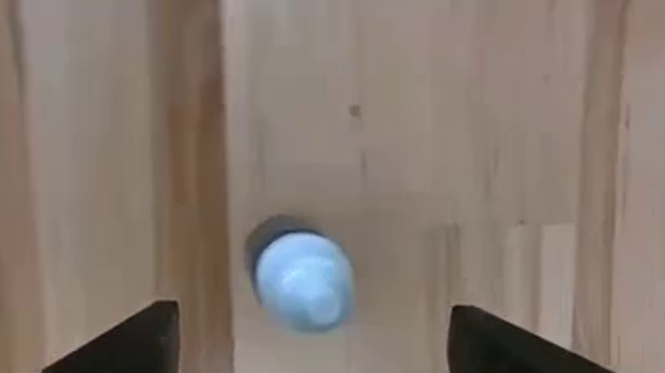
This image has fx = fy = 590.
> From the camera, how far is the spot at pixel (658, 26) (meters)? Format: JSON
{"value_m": 0.16}
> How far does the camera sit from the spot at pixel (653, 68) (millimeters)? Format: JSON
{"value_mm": 159}
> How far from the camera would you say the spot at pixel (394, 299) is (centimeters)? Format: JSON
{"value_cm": 15}
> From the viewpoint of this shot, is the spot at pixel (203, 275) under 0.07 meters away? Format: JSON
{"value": false}
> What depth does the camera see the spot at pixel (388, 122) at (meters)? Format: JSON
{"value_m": 0.14}
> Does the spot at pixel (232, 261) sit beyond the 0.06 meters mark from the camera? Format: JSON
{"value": true}
